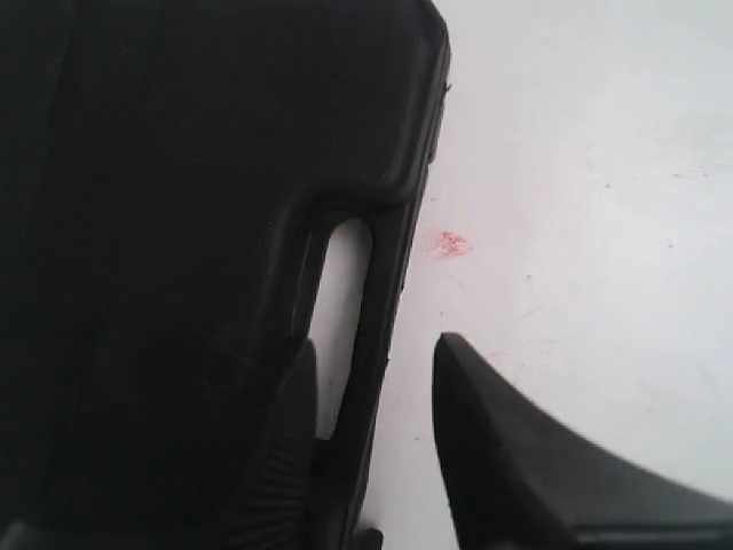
Tell me the distance from the camera to the handle bar at 389,264.
Answer: roughly 0.217m
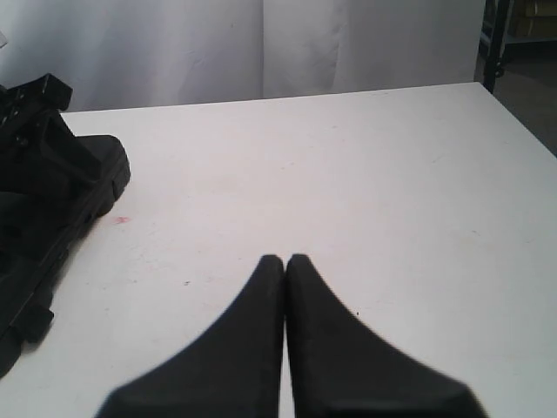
Tell me the distance from the camera to the case at 52,200.
Answer: roughly 0.408m
